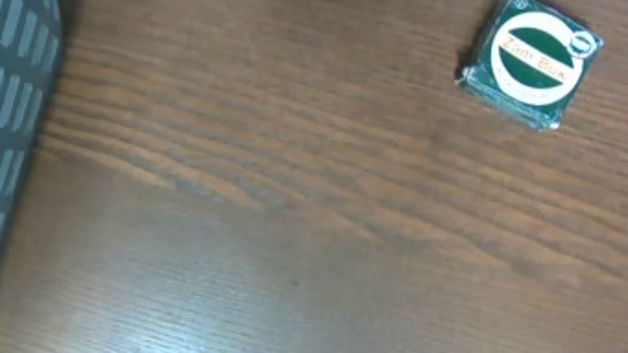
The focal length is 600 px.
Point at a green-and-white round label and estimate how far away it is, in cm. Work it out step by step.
Position in the image: (538, 48)
Edges: (494, 37), (578, 79)
Span in pixels = sqrt((578 - 494)**2 + (79 - 37)**2) = 94 px
Physical span ~ 5.6 cm
Distance = focal length * physical span / span in pixels = 600 * 5.6 / 94 = 35.7 cm
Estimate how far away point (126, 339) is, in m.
0.38
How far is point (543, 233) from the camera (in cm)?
37.7
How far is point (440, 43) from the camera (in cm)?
38.4
